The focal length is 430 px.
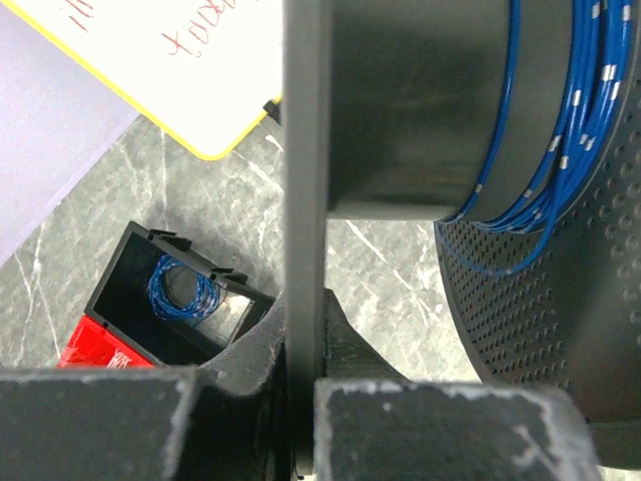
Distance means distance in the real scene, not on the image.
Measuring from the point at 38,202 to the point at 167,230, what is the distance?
20.2 centimetres

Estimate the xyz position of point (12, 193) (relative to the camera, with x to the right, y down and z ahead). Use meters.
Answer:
(-0.400, -0.060, 0.568)

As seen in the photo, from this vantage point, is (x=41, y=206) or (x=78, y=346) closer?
(x=78, y=346)

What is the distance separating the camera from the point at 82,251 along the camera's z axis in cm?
60.0

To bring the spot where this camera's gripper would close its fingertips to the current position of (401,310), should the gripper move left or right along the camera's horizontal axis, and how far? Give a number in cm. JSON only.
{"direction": "right", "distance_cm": 9.2}

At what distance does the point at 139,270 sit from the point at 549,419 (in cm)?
54.6

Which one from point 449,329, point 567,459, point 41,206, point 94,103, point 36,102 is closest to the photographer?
point 567,459

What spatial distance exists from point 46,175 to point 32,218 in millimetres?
82

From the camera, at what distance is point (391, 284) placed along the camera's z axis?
18.94 inches

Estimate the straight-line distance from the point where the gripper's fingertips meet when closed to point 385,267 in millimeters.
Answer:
344

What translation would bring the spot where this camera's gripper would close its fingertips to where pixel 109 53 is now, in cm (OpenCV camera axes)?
(-20.4, -20.1, 27.7)

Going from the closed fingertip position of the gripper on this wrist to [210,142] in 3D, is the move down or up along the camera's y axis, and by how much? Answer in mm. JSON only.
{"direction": "up", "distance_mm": 133}

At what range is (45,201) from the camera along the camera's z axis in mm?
612

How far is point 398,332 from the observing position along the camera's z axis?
1.557ft

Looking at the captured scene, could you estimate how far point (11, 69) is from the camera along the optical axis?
0.451 metres

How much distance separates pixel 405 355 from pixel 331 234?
0.519ft

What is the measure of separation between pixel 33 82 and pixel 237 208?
0.843 feet

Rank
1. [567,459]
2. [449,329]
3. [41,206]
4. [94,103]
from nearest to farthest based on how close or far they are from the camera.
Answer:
[567,459]
[449,329]
[94,103]
[41,206]

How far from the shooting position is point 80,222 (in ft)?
1.984

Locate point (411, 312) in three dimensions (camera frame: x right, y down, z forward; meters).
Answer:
(0.100, 0.079, 0.473)

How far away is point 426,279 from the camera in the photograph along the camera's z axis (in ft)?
1.542

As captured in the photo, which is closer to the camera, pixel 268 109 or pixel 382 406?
pixel 382 406

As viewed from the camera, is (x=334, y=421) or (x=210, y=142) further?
(x=210, y=142)

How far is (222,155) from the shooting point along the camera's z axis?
0.528 metres

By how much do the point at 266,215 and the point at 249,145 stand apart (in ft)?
0.303

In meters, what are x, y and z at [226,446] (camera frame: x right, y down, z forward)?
(-0.010, 0.022, 0.046)

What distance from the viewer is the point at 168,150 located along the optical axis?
575 millimetres
